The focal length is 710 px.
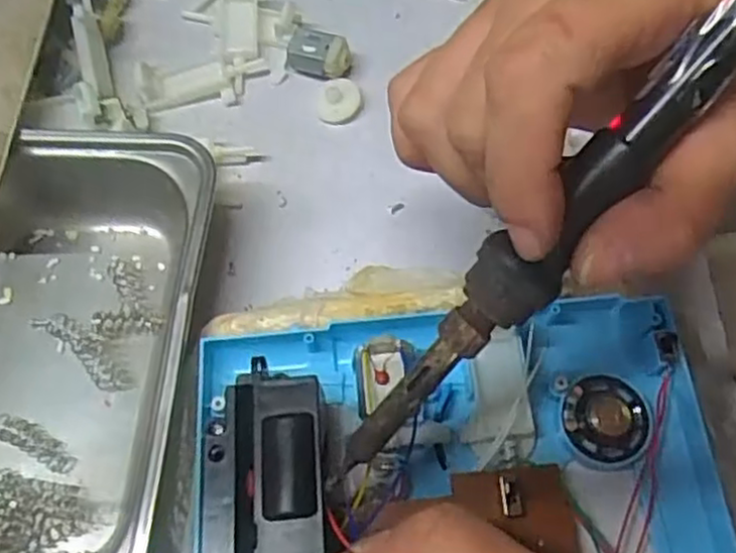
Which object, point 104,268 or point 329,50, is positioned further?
point 329,50

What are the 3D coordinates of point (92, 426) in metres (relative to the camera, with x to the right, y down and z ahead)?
(-0.101, 0.055, 0.272)

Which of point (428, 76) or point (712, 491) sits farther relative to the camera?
point (712, 491)

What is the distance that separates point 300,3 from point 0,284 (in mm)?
196

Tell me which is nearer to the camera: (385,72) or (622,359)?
(622,359)

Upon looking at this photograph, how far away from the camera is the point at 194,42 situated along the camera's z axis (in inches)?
13.74

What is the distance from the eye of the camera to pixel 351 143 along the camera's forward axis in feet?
1.081

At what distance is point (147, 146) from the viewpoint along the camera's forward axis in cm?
28.0

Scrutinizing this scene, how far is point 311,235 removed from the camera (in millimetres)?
311

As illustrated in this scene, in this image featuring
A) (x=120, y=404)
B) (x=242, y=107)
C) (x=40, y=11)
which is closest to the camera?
(x=120, y=404)

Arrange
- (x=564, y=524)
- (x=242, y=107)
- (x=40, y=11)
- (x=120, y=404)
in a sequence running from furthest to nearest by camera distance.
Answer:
(x=242, y=107) > (x=40, y=11) > (x=120, y=404) > (x=564, y=524)

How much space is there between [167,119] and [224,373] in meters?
0.144

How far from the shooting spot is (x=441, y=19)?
0.367m

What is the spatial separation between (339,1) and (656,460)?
267mm

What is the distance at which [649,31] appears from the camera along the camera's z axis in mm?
157

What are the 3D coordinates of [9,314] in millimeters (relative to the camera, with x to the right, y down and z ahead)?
(-141, 15, 292)

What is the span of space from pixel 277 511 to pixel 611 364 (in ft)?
0.397

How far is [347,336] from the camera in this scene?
9.74 inches

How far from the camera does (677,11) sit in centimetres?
15.9

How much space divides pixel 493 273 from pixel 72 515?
0.579 feet

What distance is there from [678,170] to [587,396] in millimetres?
97

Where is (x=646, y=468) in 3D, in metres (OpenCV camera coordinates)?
(0.093, 0.064, 0.236)

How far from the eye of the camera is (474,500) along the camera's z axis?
22.8cm
